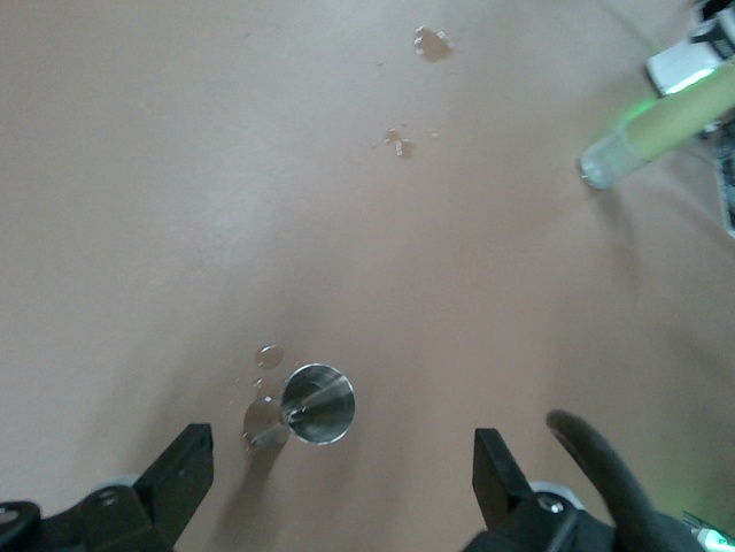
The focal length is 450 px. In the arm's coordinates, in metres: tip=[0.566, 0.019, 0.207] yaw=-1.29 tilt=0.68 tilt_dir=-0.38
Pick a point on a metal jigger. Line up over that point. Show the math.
Metal jigger: at (307, 414)
Going straight down, the gripper lands at: (235, 469)
Gap right in the picture ≈ 0.024 m
Gap up in the picture ≈ 0.029 m
Picture right, in the arm's axes = (cos(yaw), sin(yaw)) = (cos(-1.29), sin(-1.29)) = (0.277, -0.961)
Picture up, in the arm's axes = (-sin(yaw), cos(yaw)) = (0.961, 0.277)
Move = gap right * picture right + gap up * picture up = 0.024 * (0.277, -0.961) + 0.029 * (0.961, 0.277) = (0.035, -0.015) m
Target = tip + move = (0.566, 0.019) + (0.035, -0.015) = (0.601, 0.004) m
Distance to move = sqrt(0.035^2 + (-0.015)^2) = 0.038 m
Lined up before moving (within 0.02 m)? 0.038 >= 0.02, so no
